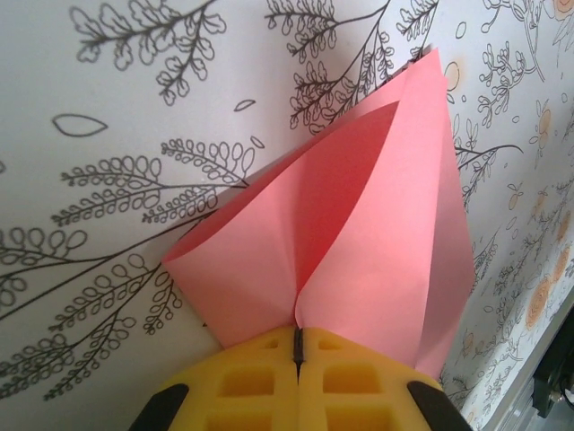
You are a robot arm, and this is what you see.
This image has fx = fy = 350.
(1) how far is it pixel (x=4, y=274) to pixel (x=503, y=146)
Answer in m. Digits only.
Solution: 0.169
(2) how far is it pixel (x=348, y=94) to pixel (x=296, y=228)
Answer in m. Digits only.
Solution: 0.036
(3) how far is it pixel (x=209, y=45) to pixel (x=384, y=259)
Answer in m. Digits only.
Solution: 0.067
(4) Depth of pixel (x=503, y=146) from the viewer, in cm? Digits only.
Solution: 14.8
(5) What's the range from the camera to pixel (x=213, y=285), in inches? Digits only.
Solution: 2.8
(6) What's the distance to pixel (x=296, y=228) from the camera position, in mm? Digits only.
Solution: 79
